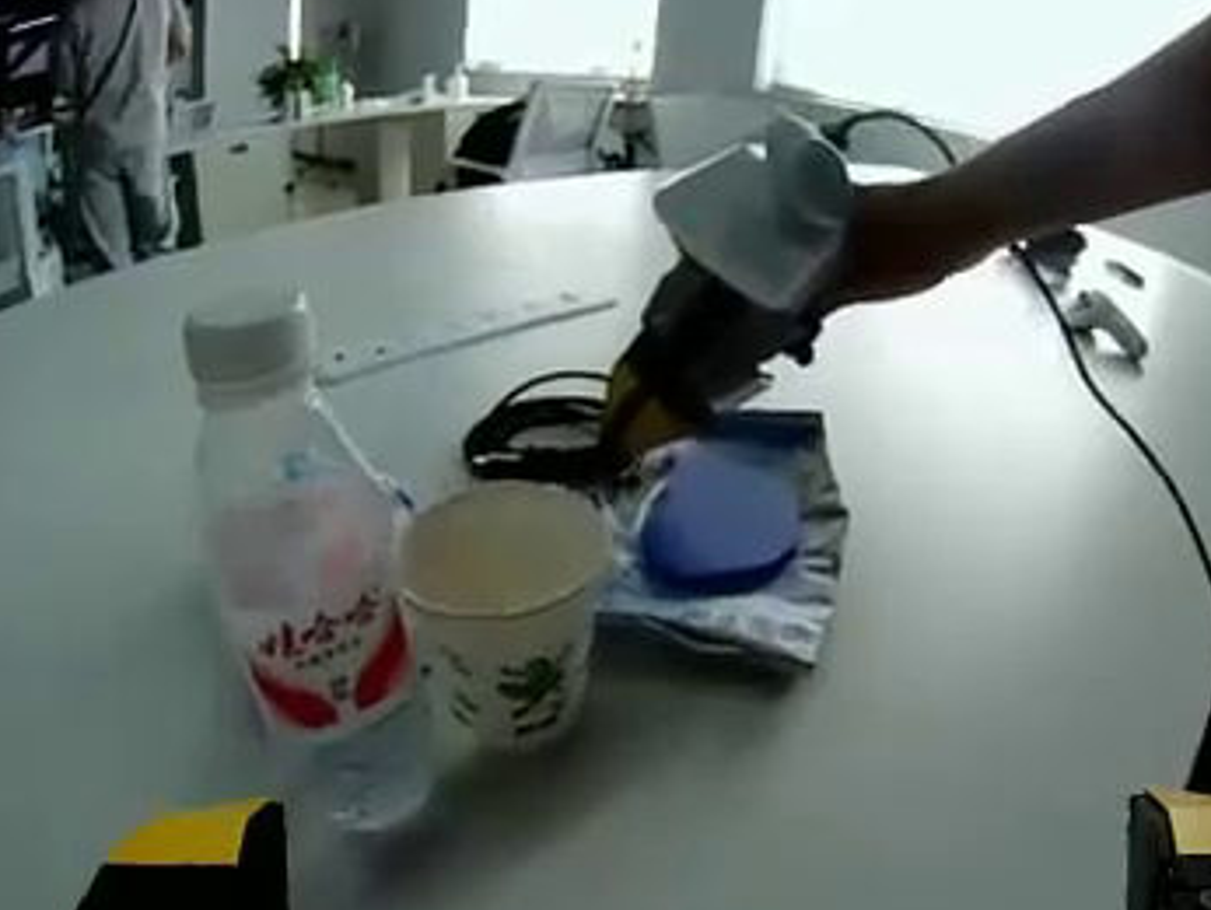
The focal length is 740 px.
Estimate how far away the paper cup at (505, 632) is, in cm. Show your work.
True size ≈ 9.4 cm
Endpoints: (505, 484), (505, 747)
Size in the image = 747 − 484 = 263 px
Depth = focal length × true size ÷ size in the image = 740 × 9.4 ÷ 263 = 26.4 cm
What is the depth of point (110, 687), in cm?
24.6
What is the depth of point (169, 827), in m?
0.08
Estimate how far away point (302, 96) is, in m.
2.71
